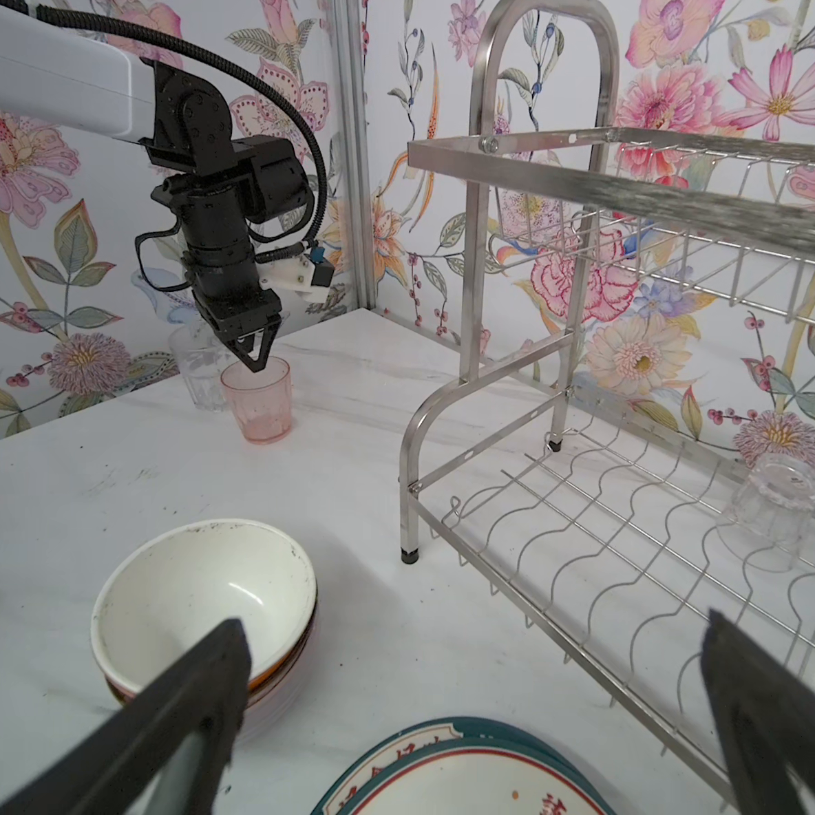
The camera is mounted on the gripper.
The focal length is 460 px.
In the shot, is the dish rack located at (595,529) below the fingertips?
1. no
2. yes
1
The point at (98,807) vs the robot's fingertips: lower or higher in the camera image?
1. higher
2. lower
2
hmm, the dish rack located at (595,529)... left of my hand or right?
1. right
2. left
1
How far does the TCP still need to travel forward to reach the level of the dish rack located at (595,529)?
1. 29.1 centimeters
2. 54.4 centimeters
1
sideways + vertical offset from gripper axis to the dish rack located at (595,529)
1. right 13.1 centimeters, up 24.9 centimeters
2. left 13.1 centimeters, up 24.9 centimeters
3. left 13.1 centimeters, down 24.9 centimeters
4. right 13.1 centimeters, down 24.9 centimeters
4
